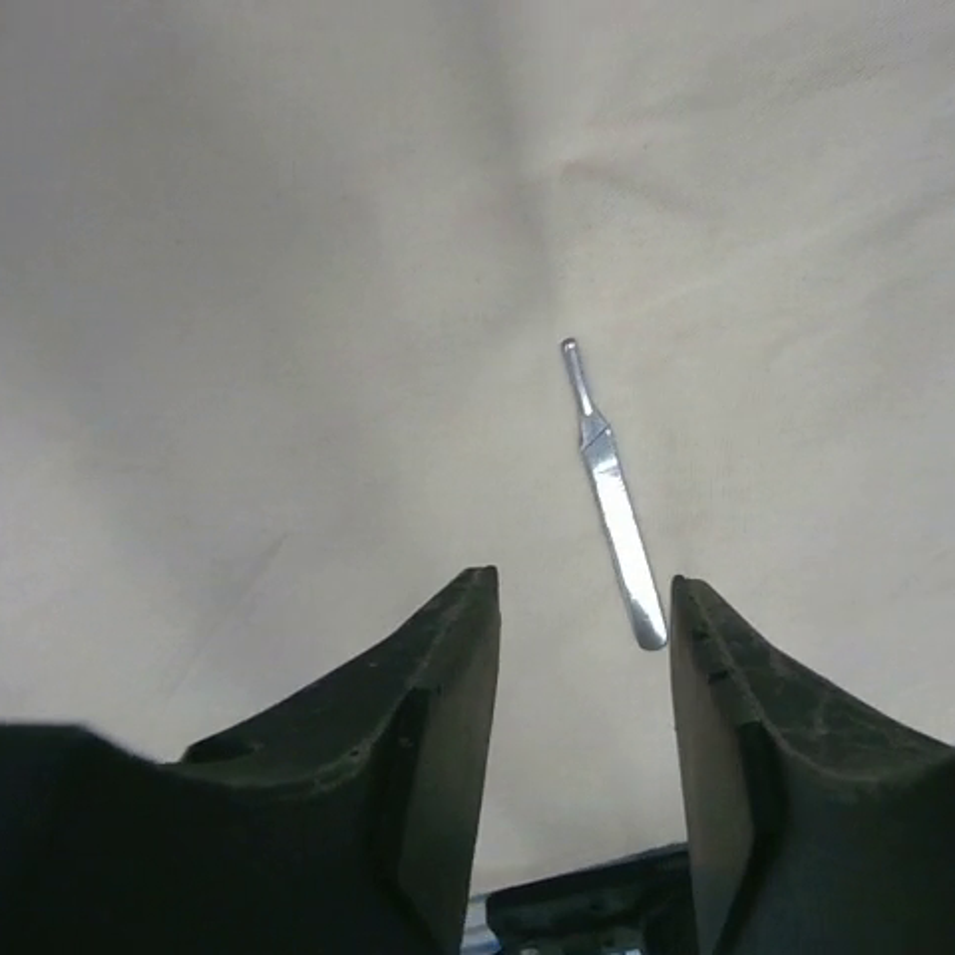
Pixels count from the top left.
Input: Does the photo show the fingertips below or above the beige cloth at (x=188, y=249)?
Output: below
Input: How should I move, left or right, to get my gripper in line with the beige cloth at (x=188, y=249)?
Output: left
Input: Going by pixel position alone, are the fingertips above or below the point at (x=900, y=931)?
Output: above
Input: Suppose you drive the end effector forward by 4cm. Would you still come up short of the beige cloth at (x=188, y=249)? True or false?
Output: true
